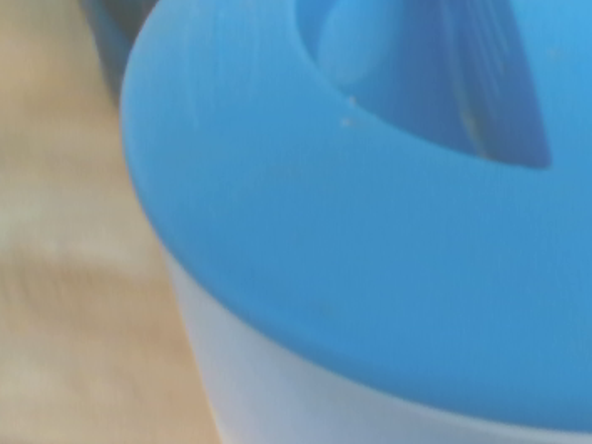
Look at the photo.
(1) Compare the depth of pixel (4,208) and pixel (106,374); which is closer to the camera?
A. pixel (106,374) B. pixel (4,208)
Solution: A
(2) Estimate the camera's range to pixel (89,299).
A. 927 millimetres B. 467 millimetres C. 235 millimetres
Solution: B
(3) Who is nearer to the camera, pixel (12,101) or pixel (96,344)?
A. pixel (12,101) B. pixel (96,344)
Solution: B
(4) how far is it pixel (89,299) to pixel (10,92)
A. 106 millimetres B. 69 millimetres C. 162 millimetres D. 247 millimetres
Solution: C
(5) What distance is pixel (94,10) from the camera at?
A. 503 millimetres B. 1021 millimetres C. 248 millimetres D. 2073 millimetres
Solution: A
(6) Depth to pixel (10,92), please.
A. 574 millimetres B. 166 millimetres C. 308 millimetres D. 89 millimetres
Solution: A
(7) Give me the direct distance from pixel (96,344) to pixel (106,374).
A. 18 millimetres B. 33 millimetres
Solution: A
